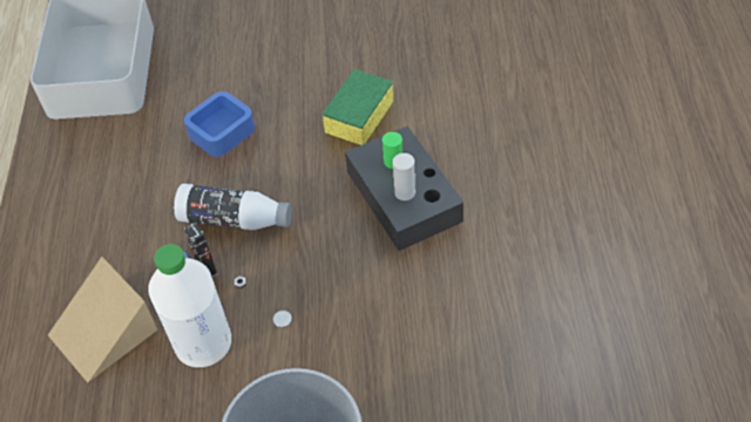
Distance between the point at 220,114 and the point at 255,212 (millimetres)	214
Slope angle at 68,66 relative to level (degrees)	0
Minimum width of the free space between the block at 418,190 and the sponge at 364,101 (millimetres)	31
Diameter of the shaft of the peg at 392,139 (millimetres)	24
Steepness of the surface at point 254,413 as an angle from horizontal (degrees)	90
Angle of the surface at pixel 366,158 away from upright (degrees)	90
